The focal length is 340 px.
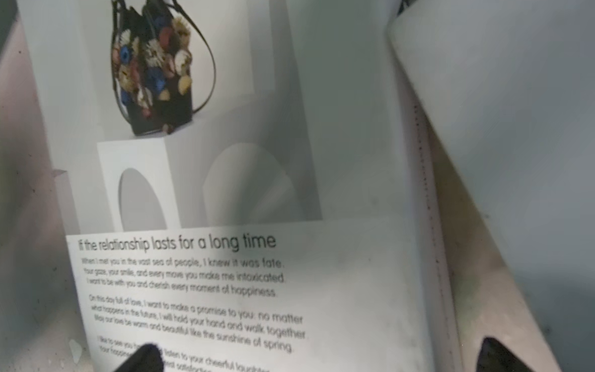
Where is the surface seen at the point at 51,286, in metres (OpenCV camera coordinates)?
(-0.201, 0.076, 0.293)

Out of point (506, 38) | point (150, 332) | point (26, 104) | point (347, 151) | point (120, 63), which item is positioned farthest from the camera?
point (26, 104)

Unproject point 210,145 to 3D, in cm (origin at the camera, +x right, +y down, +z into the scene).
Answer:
(-2.9, -1.3, 11.6)

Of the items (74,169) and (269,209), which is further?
(74,169)

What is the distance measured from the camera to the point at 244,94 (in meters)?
0.10

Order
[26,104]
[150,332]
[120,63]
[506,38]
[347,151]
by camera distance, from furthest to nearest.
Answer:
[26,104] → [150,332] → [120,63] → [347,151] → [506,38]

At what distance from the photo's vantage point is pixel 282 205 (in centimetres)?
10.6

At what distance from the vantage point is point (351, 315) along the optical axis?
0.10m

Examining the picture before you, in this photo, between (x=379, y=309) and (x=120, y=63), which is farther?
(x=120, y=63)

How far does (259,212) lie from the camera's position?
11.1 cm

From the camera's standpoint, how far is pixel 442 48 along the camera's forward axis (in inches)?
2.97

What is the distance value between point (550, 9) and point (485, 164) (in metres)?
0.03

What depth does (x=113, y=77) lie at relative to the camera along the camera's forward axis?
136 mm

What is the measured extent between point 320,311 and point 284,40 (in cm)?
7.6

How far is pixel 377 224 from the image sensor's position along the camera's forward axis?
0.09 metres

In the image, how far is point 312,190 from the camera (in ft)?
0.33

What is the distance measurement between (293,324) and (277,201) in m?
0.04

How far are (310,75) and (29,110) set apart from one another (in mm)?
268

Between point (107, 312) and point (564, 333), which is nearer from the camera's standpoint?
point (564, 333)

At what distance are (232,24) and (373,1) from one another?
0.04 meters

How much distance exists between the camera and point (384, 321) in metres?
0.10

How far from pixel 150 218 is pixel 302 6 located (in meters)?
0.10

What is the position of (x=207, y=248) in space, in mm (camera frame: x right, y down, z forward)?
(-32, 21, 126)
